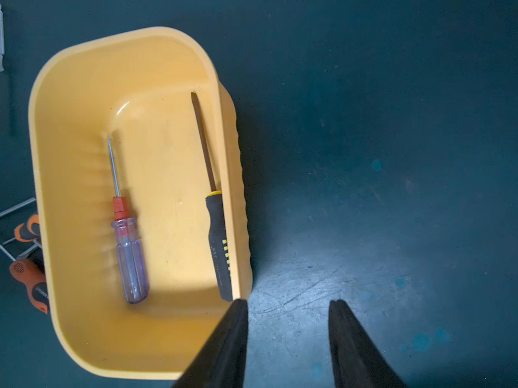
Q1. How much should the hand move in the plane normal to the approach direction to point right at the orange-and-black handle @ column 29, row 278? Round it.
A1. left 11 in / down 4 in

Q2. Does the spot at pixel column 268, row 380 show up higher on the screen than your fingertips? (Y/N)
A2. N

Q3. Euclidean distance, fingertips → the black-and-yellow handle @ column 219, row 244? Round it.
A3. 5 in

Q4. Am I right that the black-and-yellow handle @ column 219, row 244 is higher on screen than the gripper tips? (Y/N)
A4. Y

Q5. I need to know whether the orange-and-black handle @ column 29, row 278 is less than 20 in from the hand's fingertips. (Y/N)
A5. Y

